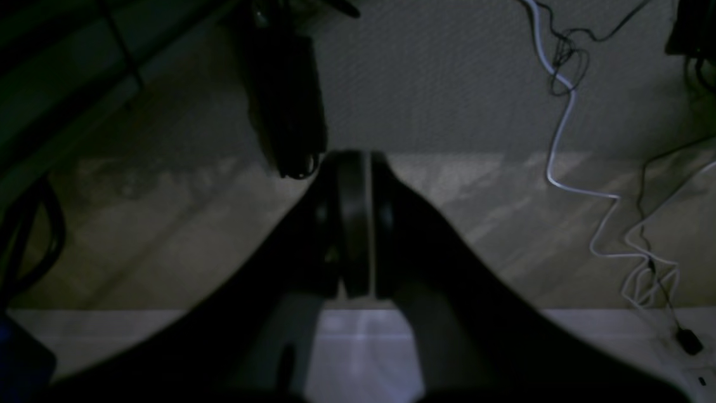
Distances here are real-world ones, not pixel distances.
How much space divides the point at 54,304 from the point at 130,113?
31.15 inches

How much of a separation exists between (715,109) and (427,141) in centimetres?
61.6

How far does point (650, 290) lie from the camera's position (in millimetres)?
1106

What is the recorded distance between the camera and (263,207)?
2.781 feet

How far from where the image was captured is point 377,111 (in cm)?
70.7

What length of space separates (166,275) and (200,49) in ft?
2.149

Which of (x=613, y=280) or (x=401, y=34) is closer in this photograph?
(x=401, y=34)

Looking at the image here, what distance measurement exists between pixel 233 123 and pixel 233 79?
0.294ft

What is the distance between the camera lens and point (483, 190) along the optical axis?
2.753 ft

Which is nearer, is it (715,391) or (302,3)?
(302,3)

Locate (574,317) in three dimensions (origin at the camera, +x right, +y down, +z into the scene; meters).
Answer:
(0.742, 0.395, 1.161)

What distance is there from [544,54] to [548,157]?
0.240 m

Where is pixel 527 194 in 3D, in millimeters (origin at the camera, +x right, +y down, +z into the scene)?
(422, -17, 850)

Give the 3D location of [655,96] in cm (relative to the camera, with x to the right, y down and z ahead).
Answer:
(61.3, -21.6, 69.6)

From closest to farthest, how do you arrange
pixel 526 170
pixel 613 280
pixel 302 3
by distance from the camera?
1. pixel 302 3
2. pixel 526 170
3. pixel 613 280

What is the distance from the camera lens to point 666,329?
1.120 metres

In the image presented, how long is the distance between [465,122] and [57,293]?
1251 millimetres

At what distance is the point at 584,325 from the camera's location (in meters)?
1.145

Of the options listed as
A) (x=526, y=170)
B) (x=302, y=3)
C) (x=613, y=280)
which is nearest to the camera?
(x=302, y=3)

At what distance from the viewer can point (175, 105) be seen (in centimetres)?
69.2

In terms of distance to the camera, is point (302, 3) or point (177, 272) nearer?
point (302, 3)

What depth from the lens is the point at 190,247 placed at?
927 mm

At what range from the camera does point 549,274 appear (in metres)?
1.039
